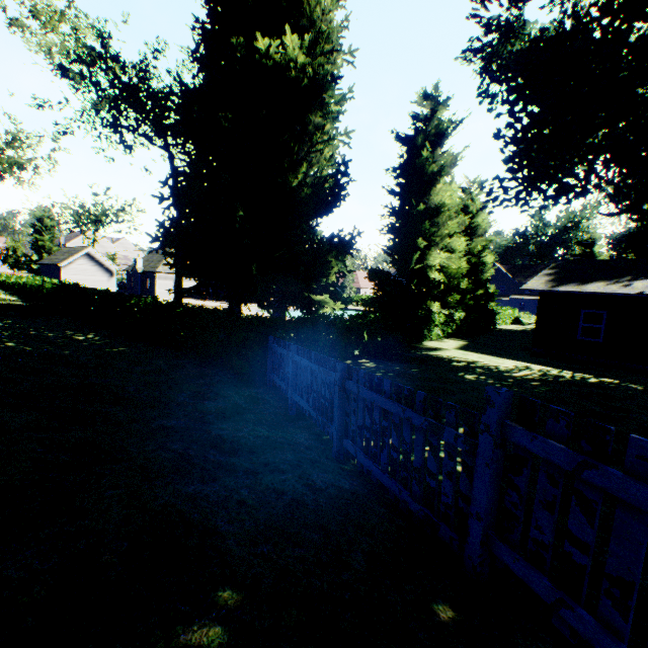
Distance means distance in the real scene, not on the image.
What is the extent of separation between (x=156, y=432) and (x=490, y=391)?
17.3 feet

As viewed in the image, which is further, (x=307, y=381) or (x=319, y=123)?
(x=319, y=123)

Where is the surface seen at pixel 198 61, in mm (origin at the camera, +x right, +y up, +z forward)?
(-7182, 15091, 18609)

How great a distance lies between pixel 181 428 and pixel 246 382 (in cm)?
358

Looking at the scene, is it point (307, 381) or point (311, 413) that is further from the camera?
point (307, 381)

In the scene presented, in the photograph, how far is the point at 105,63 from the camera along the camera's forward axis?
58.1 feet

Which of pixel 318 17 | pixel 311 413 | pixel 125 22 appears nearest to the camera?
pixel 311 413

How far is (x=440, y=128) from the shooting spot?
20156 millimetres

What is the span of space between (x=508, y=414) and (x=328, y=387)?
320cm

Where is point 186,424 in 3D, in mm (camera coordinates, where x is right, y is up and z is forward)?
(-2638, -1937, 6230)

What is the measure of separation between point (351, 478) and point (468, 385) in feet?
26.9

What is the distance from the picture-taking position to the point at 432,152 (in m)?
21.7

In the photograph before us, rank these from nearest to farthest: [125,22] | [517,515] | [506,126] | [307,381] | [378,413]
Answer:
1. [517,515]
2. [378,413]
3. [307,381]
4. [506,126]
5. [125,22]

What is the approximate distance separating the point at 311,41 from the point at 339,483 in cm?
2426

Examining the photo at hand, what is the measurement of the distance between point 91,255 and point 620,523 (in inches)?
1809

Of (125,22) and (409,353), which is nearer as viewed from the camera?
(409,353)

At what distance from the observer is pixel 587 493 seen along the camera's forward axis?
5.65ft

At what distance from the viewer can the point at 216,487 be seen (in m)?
3.15

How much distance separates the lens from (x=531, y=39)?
15648mm

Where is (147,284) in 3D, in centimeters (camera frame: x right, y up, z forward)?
(-2445, 554, 4484)

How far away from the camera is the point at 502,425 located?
7.09 ft

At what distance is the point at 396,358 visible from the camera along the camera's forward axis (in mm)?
13977

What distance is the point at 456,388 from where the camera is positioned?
33.9ft
